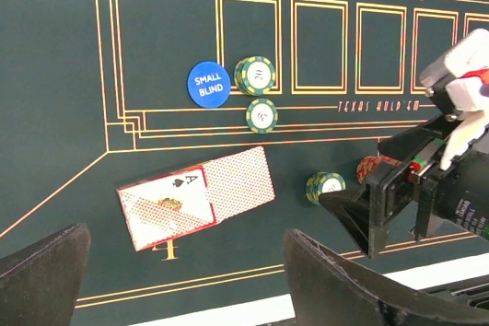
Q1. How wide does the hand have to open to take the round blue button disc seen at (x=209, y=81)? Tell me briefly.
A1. Best guess: 0.047 meters.

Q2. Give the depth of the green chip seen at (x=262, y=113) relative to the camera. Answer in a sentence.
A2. It's 0.409 meters away.

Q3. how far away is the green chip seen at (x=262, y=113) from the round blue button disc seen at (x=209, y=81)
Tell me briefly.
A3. Close to 0.072 meters.

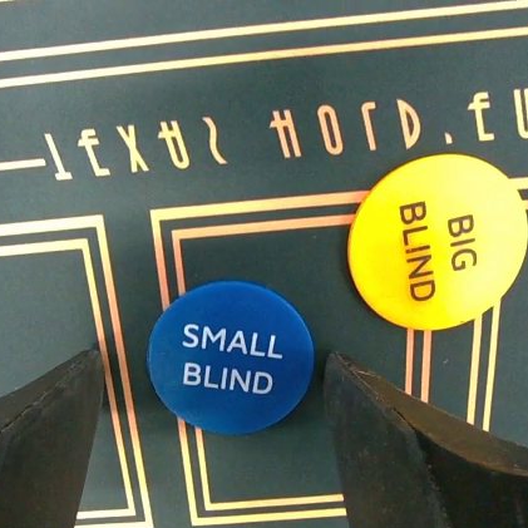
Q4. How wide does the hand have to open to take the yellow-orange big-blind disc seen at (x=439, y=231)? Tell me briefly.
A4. Best guess: 0.049 meters.

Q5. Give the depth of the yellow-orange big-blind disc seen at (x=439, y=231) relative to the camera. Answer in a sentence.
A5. It's 0.133 meters away.

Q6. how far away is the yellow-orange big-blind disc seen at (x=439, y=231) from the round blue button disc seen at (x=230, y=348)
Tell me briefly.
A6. Close to 0.066 meters.

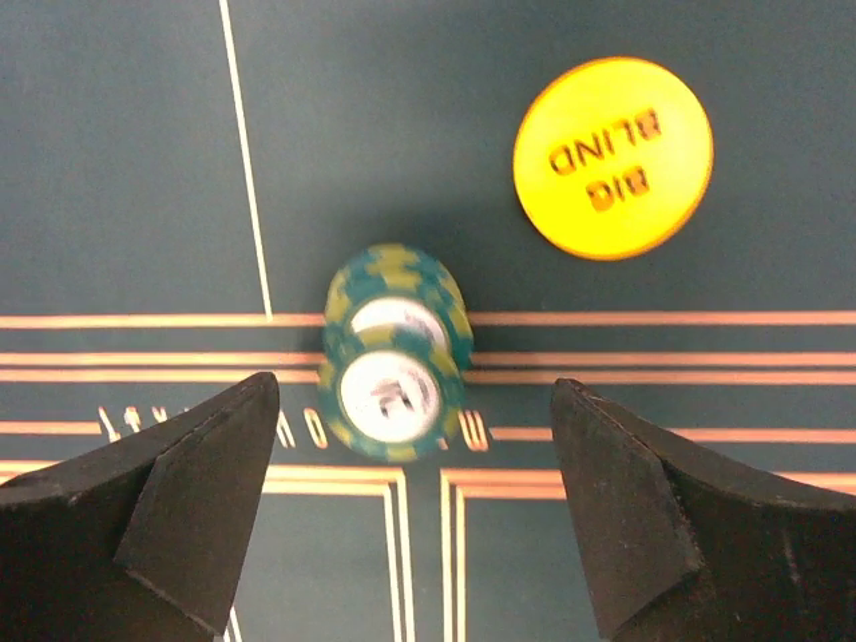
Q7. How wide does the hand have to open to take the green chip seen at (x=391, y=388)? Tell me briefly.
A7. Best guess: 0.039 meters.

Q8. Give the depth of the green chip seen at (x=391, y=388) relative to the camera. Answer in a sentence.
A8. It's 0.140 meters away.

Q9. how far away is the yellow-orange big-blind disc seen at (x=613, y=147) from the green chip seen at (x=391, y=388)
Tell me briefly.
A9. Close to 0.084 meters.

